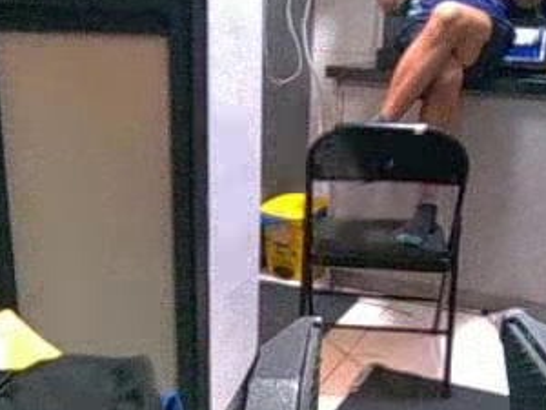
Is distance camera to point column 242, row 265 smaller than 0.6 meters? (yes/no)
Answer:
no
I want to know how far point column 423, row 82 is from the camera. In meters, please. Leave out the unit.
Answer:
1.82
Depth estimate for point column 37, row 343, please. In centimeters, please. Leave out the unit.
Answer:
48
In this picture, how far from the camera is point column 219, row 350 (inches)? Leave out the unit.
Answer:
53
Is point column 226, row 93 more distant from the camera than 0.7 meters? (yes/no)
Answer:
yes
